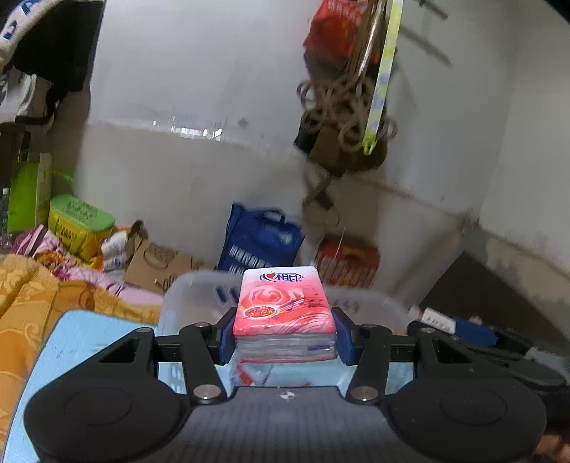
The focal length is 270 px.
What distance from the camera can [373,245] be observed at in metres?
1.088

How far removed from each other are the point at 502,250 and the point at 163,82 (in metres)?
1.549

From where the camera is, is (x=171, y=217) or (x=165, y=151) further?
(x=171, y=217)

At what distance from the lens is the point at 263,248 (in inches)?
33.78

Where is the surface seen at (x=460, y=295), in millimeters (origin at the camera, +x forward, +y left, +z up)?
(1025, -817, -201)

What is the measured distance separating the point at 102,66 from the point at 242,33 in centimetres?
53.5

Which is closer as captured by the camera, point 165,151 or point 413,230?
point 165,151

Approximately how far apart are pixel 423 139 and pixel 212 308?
3.434 ft

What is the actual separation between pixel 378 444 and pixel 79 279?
0.866 metres

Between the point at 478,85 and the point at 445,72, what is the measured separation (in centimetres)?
22.7

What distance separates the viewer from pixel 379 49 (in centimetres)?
54.8

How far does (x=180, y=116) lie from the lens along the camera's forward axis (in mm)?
775

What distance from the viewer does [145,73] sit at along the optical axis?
2.221ft

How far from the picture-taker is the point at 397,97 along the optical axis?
2.729 ft

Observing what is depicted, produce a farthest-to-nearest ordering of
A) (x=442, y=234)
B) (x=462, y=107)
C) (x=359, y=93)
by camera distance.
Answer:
(x=442, y=234) > (x=462, y=107) > (x=359, y=93)

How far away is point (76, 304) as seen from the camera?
0.538 m

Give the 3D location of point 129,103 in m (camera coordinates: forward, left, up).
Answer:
(0.714, 0.552, 0.528)

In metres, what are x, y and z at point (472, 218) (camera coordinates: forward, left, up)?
(1.097, -0.960, 0.173)

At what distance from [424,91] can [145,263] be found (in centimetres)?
129.3

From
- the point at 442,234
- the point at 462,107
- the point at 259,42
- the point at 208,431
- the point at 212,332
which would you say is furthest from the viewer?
the point at 442,234

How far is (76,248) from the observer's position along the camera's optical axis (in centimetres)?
72.7

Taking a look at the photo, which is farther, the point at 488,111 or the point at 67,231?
the point at 488,111

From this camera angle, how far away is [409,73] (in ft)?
2.586
